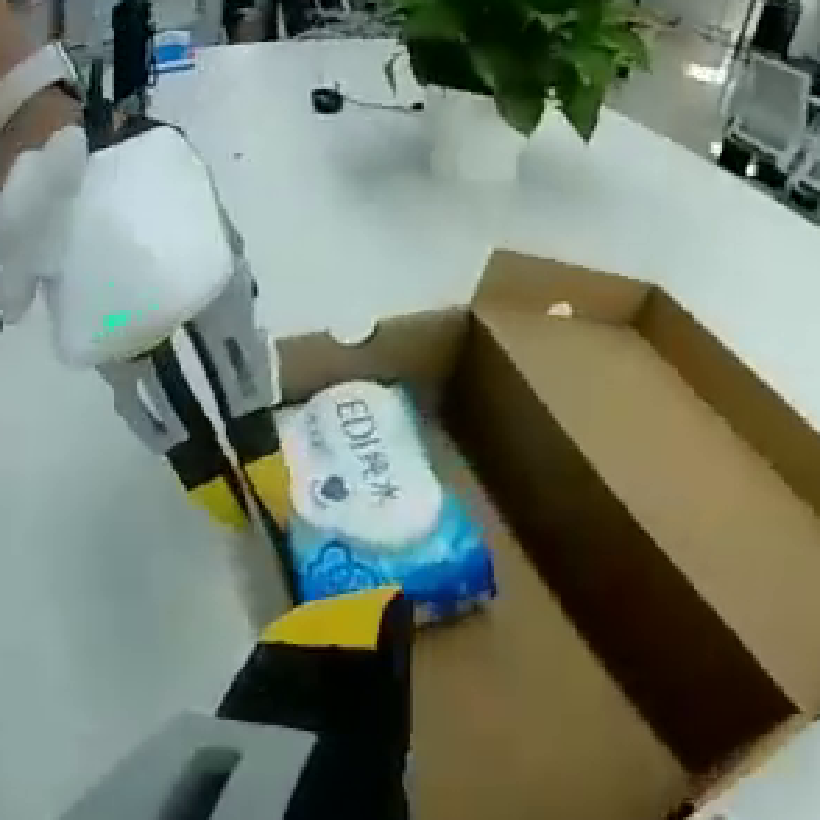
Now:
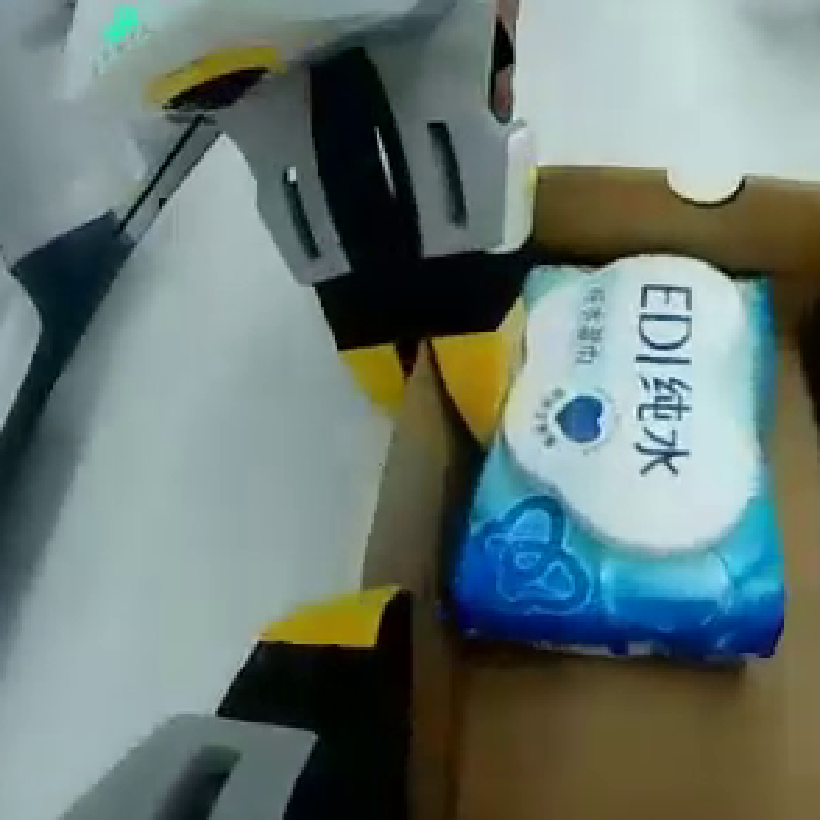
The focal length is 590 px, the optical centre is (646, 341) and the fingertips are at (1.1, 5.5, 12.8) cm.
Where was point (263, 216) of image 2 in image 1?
[123, 415]
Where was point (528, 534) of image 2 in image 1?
[334, 561]
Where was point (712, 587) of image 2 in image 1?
[443, 551]
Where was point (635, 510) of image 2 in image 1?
[385, 525]
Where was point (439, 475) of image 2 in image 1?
[271, 548]
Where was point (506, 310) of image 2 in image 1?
[280, 436]
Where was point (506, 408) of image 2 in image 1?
[291, 497]
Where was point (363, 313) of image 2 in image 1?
[203, 461]
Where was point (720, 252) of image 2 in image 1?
[374, 371]
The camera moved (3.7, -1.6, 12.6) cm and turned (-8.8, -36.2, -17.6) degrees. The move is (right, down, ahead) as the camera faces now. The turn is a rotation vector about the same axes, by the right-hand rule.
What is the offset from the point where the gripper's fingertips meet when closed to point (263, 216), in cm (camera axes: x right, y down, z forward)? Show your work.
In image 1: (123, 415)
Lens distortion: too large to triangulate
Depth by eye ≈ 13.8 cm
Right of the camera ≈ -10.8 cm
Down from the camera ≈ -3.5 cm
Offset = (right, down, depth) − fingertips = (-10.8, -3.5, 13.8) − (1.1, 5.5, 12.8) = (-11.9, -9.0, 1.0) cm
If I closed now, would that point be between the fingertips? no
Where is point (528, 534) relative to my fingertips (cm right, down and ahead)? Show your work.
In image 1: (334, 561)
Lens distortion: too large to triangulate
Depth by eye ≈ 15.6 cm
Right of the camera ≈ -3.3 cm
Down from the camera ≈ 5.4 cm
Offset = (right, down, depth) − fingertips = (-3.3, 5.4, 15.6) − (1.1, 5.5, 12.8) = (-4.4, -0.1, 2.8) cm
If I closed now, would that point be between the fingertips? no
